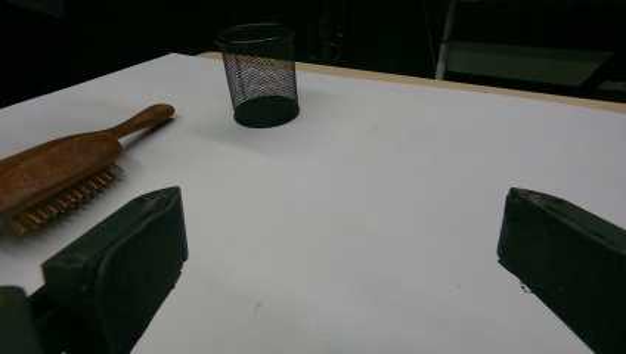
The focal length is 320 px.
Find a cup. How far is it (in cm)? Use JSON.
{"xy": [260, 70], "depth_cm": 33.8}
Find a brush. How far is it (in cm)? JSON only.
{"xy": [58, 170], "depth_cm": 25.0}
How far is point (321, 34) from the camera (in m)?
1.899
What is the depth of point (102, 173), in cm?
28.6
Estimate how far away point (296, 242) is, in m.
0.230
